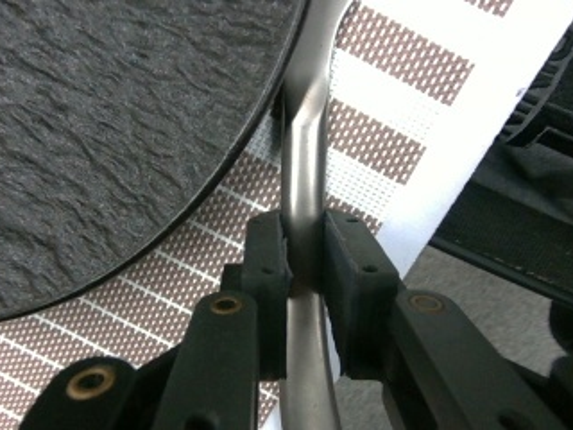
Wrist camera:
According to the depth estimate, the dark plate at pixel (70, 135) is 3.7 inches from the camera.
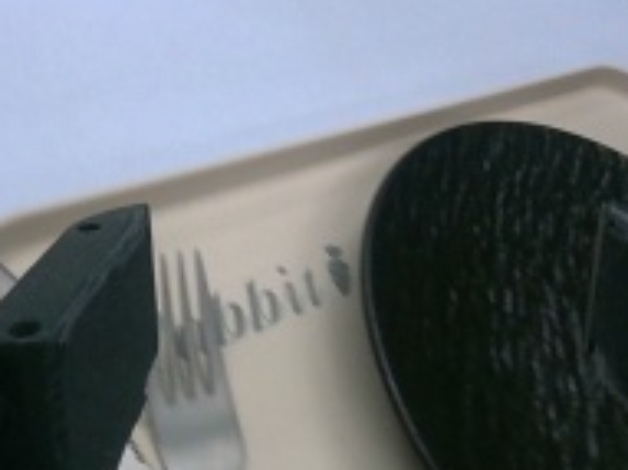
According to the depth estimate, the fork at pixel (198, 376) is 8.2 inches from the camera.
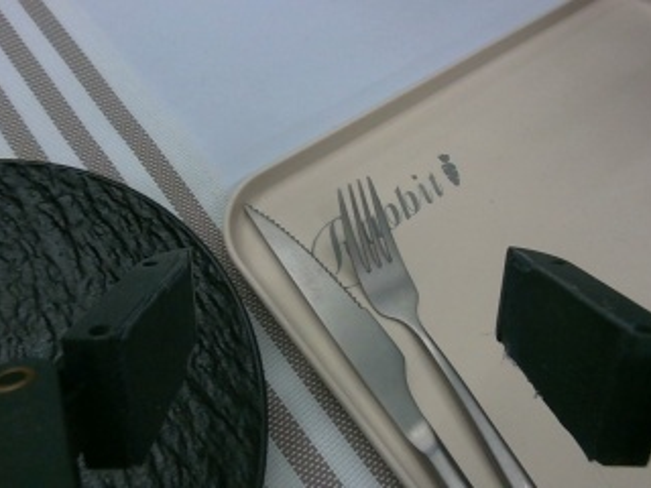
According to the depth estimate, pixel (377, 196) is 8.9 inches from the camera.
